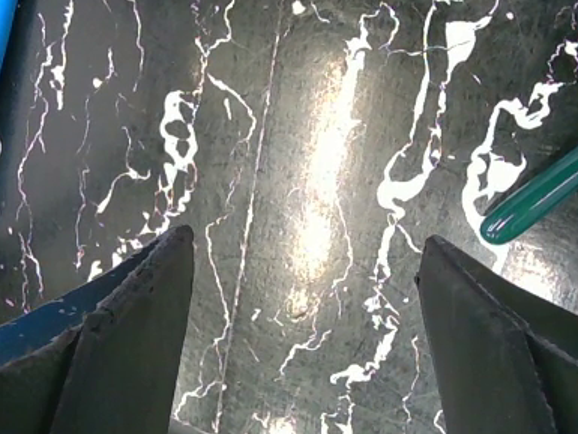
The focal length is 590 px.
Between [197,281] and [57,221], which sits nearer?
[197,281]

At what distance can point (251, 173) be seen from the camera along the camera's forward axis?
313 mm

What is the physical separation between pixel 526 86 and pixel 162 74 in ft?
0.624

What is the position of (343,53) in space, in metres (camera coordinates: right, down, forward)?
(0.026, -0.078, 0.275)

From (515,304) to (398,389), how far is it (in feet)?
0.734

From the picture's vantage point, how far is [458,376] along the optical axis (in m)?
0.111

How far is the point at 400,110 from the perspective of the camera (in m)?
0.270

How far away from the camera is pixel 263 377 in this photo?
0.342m

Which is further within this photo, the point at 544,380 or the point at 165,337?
the point at 165,337

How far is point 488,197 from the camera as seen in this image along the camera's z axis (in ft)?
0.860

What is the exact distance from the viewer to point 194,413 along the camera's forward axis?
37.2cm

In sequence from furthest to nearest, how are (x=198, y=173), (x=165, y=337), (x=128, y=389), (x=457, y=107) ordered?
(x=198, y=173) > (x=457, y=107) > (x=165, y=337) > (x=128, y=389)

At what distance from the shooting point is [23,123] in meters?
0.380

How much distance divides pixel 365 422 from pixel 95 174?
21.3 cm

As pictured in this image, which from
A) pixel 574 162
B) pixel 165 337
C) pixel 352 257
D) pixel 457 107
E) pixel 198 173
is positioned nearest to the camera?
pixel 165 337

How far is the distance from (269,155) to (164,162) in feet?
0.224

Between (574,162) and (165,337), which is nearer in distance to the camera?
(165,337)

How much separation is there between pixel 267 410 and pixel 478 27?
236mm

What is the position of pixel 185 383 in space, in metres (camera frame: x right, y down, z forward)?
(-0.063, 0.101, 0.370)

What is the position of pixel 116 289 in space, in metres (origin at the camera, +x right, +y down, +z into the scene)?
(-0.030, 0.012, 0.105)

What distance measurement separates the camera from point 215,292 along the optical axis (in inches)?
13.49

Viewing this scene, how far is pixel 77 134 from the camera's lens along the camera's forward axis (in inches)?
14.22

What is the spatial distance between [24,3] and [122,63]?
3.31 inches
